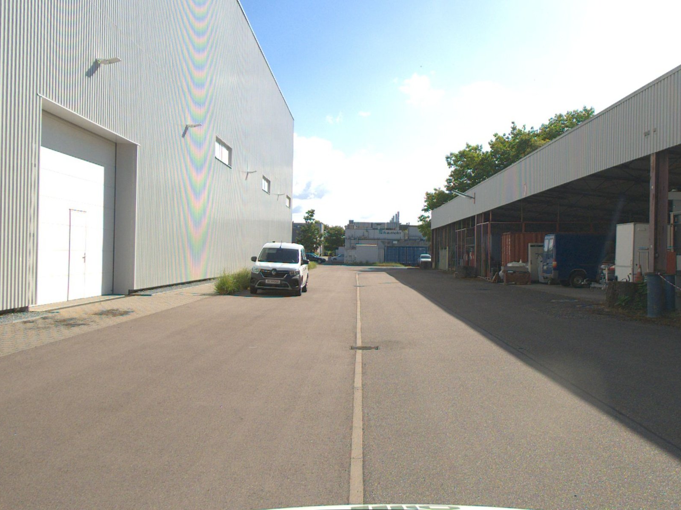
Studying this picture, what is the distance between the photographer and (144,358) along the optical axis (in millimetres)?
9691

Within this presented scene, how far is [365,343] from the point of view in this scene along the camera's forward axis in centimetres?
1244

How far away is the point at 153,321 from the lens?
14284 millimetres

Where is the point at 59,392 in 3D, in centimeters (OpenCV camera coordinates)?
(-288, 134, 719)

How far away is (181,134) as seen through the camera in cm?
2619

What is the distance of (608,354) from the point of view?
399 inches

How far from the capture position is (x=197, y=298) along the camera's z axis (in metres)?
21.0

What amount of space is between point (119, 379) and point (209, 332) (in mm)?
4990

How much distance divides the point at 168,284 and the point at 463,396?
19.1 meters

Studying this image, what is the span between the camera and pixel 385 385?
832 centimetres

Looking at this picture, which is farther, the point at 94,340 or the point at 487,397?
the point at 94,340

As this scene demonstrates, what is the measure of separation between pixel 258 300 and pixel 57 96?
8510 mm

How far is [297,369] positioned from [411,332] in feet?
16.1

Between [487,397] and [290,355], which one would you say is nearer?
[487,397]

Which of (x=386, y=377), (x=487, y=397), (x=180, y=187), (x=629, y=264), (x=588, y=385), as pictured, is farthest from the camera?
(x=180, y=187)

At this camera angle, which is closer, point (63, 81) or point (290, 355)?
point (290, 355)

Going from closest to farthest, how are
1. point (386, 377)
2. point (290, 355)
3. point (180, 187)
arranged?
point (386, 377) < point (290, 355) < point (180, 187)

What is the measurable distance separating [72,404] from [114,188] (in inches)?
604

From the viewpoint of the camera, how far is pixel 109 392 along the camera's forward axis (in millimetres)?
7351

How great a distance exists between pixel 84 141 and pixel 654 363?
50.2 feet

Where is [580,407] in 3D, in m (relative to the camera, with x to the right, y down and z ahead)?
(2.38, 1.45, 6.73)

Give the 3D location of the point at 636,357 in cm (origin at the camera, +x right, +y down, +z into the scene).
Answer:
(427, 142, 977)

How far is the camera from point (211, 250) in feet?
105
